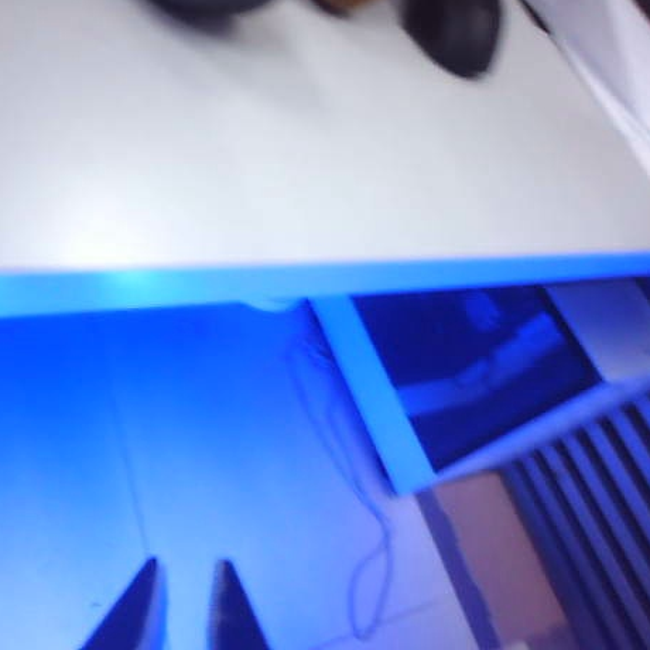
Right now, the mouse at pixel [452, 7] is 382 mm from the gripper tips.
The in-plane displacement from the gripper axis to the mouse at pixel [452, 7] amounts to 124 mm right and 52 mm up.
